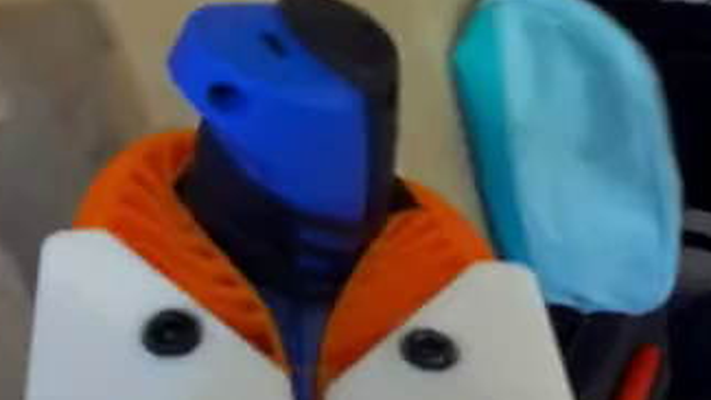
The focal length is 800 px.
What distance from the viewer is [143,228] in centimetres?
14.7

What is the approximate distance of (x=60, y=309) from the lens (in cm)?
12.5

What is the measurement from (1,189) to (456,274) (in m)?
0.143

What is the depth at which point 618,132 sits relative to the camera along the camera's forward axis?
41.6 centimetres

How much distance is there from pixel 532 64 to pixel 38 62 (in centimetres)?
26.3

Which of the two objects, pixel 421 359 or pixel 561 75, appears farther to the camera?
pixel 561 75

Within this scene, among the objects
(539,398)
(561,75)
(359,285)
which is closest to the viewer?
(539,398)

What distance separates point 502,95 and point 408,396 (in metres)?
0.317

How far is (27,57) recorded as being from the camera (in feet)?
0.725

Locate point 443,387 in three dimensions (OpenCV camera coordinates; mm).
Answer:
(12, 27, 121)

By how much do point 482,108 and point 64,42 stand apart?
250 millimetres

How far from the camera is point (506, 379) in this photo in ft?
0.407

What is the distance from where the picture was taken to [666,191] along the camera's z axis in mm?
439

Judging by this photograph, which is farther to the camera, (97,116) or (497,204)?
(497,204)

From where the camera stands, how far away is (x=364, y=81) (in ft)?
0.456

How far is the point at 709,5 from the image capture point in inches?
82.50

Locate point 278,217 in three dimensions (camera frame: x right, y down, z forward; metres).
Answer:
(-0.014, 0.003, 0.148)

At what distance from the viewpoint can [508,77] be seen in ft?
1.351

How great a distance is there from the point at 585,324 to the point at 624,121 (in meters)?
0.215

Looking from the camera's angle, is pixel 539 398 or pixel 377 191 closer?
pixel 539 398

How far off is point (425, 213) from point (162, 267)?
2.06 inches

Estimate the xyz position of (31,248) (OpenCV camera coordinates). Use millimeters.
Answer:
(-97, 14, 235)

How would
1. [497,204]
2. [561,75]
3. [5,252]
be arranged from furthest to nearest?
[497,204], [561,75], [5,252]
